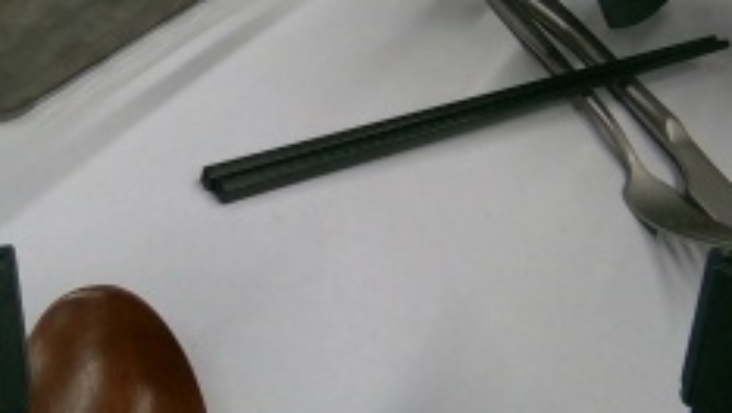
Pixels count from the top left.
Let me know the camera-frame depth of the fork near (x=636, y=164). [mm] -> 256
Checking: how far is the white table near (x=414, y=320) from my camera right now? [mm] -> 191
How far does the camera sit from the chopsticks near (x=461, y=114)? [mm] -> 253
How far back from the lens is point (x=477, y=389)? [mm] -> 180
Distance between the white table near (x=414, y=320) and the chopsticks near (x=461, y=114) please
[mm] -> 92
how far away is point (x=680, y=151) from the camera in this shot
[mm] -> 264
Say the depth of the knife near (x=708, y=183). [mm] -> 254
